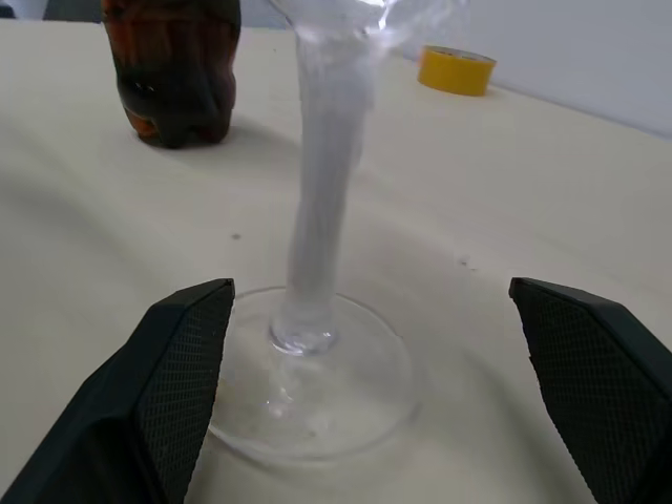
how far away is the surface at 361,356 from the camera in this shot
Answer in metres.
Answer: 0.133
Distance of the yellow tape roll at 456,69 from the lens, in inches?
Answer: 18.4
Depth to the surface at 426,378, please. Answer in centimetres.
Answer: 12.9
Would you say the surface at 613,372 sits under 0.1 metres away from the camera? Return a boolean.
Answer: True
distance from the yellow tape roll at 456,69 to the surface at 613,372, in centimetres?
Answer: 47.1
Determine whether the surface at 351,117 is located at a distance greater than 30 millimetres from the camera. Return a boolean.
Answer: True
